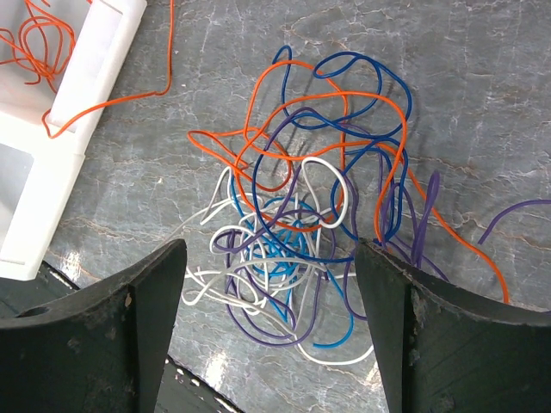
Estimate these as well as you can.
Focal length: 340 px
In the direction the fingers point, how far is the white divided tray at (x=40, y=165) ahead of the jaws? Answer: 9.6 cm
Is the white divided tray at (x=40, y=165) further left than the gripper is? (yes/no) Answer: yes
